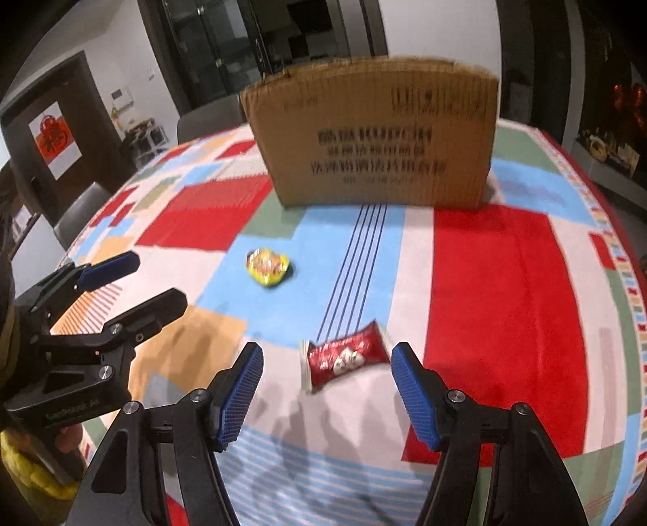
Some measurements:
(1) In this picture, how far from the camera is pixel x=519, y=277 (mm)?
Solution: Pixel x=519, y=277 lies at roughly 175 millimeters from the camera.
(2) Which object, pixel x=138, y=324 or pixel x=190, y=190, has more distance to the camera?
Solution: Between pixel x=138, y=324 and pixel x=190, y=190, the object deeper in the scene is pixel x=190, y=190.
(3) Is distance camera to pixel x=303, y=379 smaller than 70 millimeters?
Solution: No
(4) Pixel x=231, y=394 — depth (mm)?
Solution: Looking through the camera, pixel x=231, y=394 is about 77 millimeters away.
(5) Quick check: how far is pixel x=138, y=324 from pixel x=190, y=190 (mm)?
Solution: The distance separating pixel x=138, y=324 and pixel x=190, y=190 is roughly 411 millimeters.
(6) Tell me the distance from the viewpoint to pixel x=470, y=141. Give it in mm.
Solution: The picture puts pixel x=470, y=141 at a depth of 169 millimeters.
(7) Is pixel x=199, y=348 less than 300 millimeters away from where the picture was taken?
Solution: Yes
